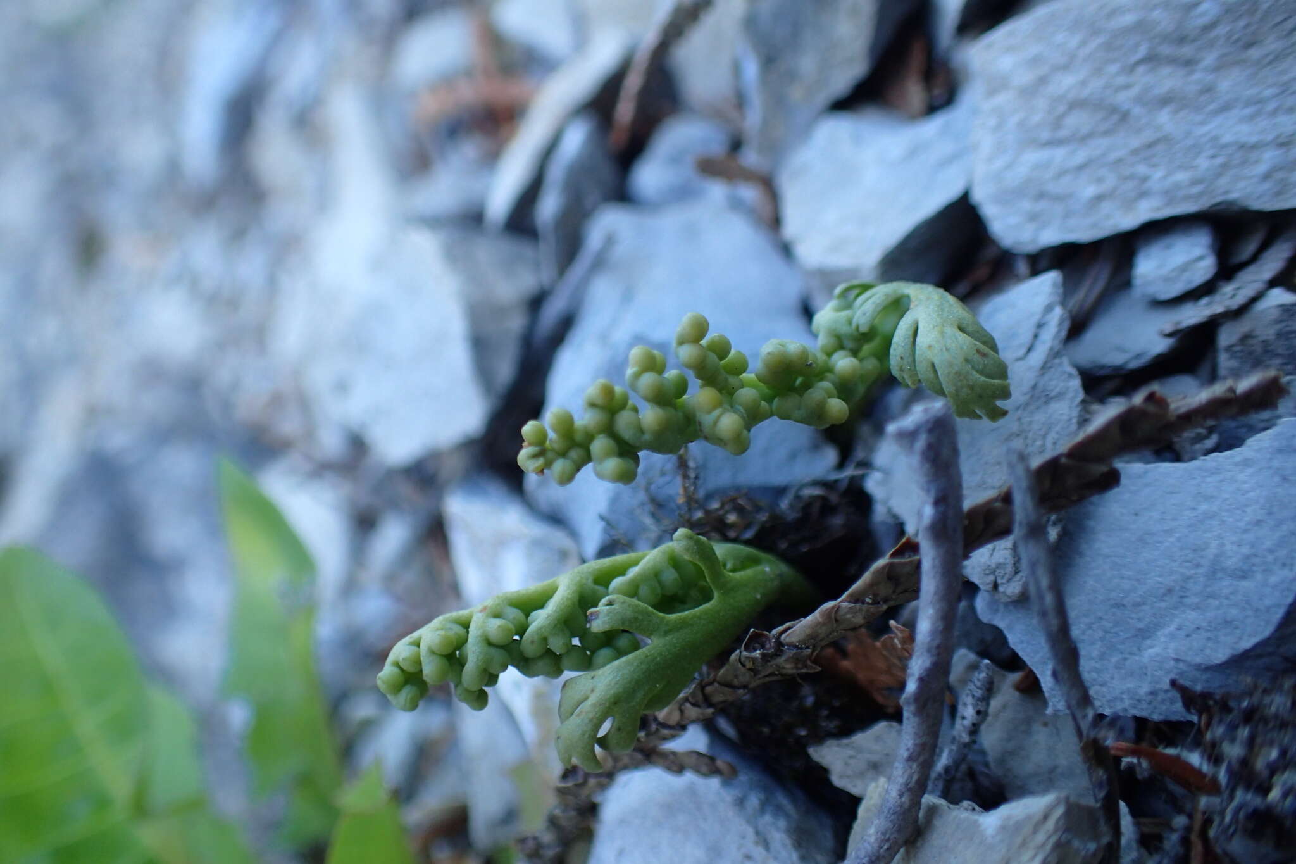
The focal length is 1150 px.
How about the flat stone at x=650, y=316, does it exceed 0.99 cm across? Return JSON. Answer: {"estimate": true}
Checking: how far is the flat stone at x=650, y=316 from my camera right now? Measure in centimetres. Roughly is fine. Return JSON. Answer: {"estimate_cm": 8}
